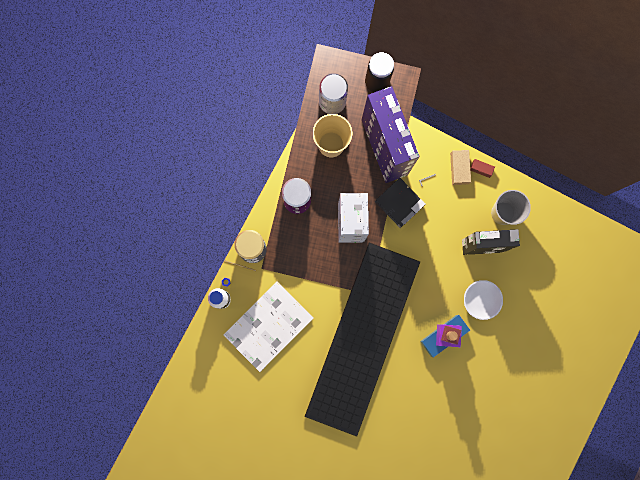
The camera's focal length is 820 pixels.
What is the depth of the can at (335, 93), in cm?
188.3
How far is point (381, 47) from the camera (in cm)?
260.5
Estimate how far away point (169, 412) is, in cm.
190.3
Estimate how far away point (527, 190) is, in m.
1.970
